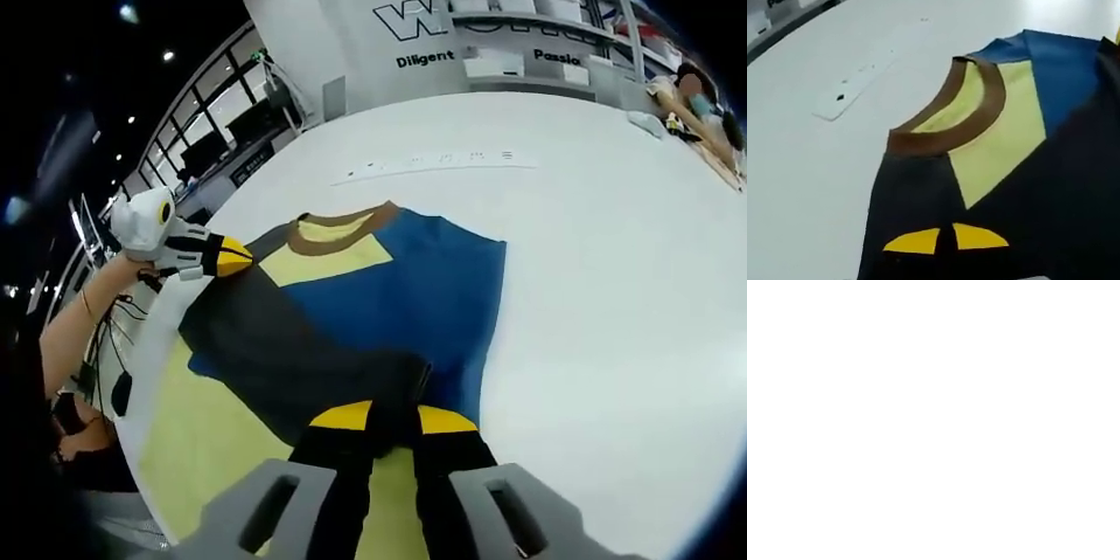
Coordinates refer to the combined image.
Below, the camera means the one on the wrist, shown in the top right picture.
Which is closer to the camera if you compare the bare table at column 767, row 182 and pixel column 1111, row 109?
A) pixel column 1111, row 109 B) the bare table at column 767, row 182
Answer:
A
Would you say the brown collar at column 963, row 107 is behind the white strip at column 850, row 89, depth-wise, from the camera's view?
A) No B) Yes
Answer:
A
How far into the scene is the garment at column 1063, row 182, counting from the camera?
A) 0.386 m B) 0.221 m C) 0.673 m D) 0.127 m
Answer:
D
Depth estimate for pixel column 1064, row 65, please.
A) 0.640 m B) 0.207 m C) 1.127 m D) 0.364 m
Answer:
B
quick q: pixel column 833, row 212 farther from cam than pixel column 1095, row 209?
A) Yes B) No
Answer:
A
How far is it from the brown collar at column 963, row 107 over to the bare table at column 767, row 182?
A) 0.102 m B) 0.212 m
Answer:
B
